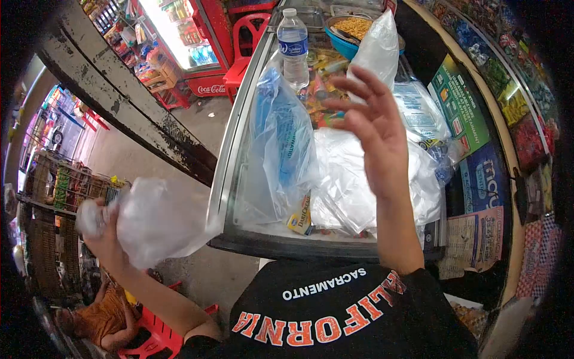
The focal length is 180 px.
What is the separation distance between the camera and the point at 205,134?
1.643 m

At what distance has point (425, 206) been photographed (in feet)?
1.199

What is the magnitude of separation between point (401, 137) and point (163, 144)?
0.451 m

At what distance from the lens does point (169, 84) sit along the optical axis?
1.284 meters

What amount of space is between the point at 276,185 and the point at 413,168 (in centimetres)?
36.5

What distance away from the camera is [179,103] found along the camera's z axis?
6.056 ft

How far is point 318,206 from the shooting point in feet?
1.385

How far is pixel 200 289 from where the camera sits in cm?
115.6

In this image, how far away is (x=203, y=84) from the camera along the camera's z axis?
1.477 metres

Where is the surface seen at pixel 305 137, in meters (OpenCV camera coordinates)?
(0.029, -0.067, 0.274)

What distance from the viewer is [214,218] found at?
1.410 feet

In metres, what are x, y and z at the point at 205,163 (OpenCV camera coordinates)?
(-0.255, -0.058, 0.537)

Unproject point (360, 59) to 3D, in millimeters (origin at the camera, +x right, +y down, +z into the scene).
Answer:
(146, -242, 283)

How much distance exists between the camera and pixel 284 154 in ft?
0.864
